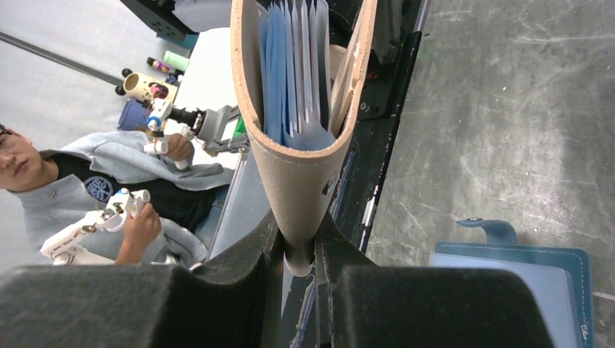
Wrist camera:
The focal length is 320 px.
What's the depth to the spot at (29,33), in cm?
Around 208.8 centimetres.
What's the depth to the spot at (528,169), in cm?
Around 23.2 centimetres.
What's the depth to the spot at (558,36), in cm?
Around 24.6 centimetres.
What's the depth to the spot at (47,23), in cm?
Around 212.9 centimetres.
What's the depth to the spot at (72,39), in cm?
Around 219.2 centimetres.
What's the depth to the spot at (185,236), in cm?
Around 104.5 centimetres.
